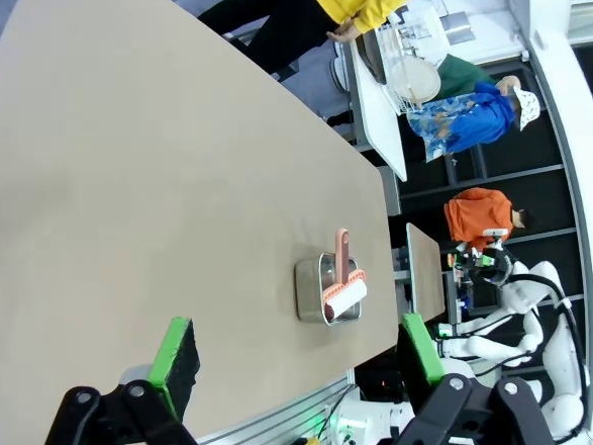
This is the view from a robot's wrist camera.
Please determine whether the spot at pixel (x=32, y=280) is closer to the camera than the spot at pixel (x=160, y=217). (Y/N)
Y
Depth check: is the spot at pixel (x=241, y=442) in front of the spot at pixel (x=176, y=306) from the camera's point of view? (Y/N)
N
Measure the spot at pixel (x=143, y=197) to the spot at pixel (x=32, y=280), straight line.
16.0 centimetres
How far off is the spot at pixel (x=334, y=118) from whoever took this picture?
344.9 centimetres
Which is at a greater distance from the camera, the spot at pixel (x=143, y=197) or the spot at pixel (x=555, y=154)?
the spot at pixel (x=555, y=154)
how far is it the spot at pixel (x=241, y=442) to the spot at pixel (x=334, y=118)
320.1 centimetres
